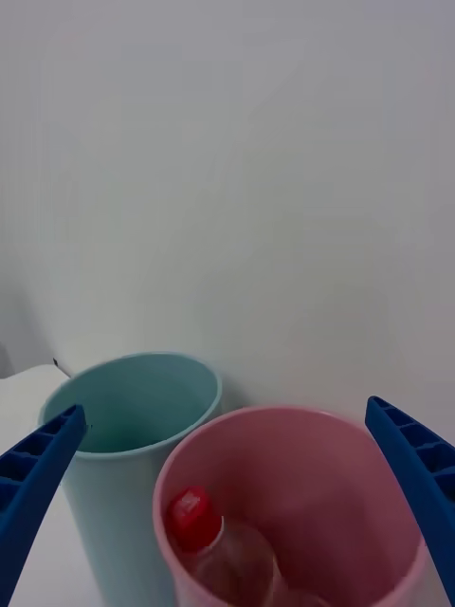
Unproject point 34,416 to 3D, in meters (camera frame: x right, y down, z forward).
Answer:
(-0.357, 0.209, 0.698)

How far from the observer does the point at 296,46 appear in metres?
0.238

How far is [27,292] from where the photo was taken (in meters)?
0.859

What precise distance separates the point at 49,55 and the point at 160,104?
24.5 centimetres

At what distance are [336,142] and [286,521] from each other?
0.304 meters

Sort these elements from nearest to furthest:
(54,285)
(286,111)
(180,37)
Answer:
(286,111), (180,37), (54,285)

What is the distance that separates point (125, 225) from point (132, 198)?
40 mm

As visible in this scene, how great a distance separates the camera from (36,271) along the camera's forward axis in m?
0.769

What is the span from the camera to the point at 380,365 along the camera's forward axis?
0.263 m

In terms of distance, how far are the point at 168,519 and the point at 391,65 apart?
30.1 cm

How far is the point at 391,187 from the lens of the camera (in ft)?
0.729

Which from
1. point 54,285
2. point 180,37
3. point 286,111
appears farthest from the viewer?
point 54,285

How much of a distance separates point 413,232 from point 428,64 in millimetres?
88

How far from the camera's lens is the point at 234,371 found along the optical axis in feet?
1.262

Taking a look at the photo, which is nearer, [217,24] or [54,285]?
[217,24]

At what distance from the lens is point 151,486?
0.281m

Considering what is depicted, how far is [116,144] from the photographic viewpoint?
421 mm

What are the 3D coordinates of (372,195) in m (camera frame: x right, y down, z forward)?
(0.093, -0.069, 0.232)

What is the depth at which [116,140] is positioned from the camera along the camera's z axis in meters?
0.419

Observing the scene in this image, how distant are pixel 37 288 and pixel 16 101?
365 millimetres

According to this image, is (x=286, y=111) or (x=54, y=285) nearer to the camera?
(x=286, y=111)

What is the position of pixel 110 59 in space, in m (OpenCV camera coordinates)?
(-0.118, -0.257, 0.383)
